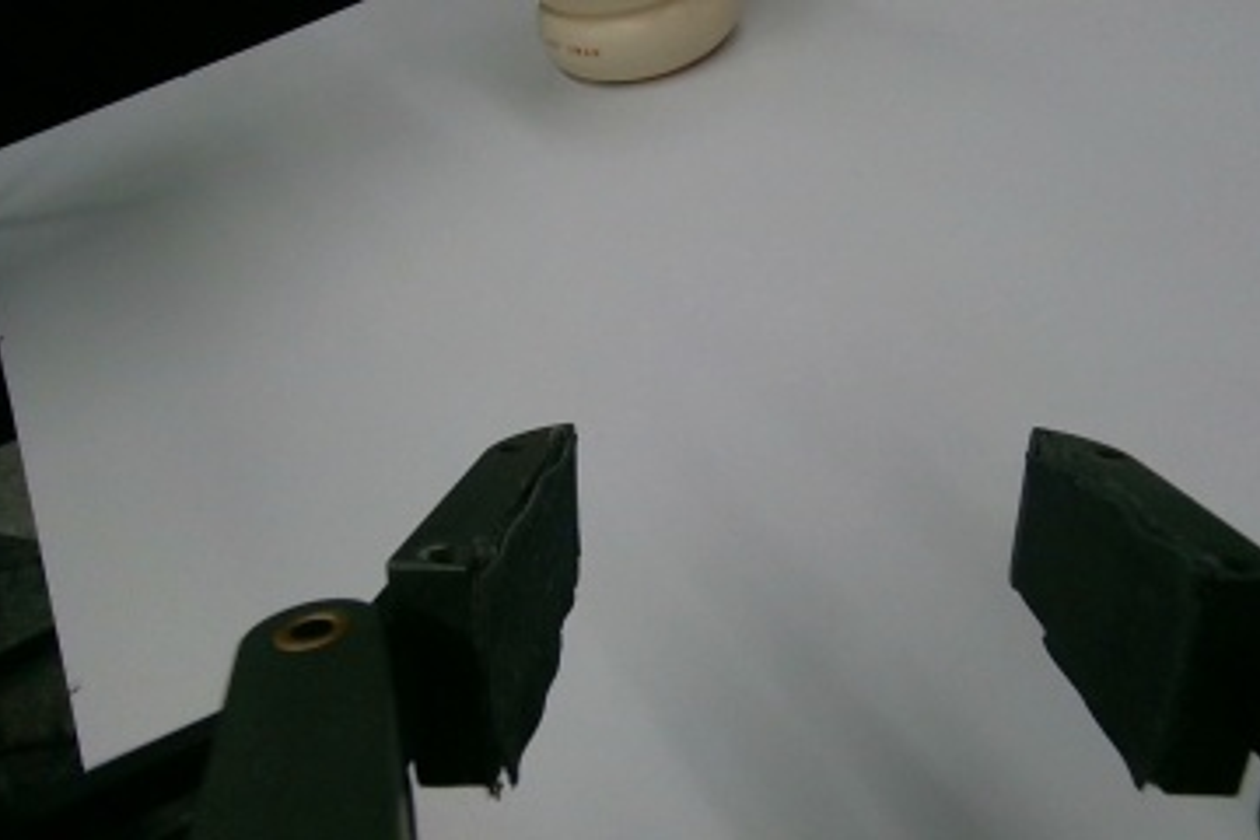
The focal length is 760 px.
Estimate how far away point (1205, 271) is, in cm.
23.2
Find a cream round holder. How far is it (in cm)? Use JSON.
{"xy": [614, 40], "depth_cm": 34.9}
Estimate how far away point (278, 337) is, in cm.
29.4
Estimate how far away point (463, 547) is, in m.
0.072
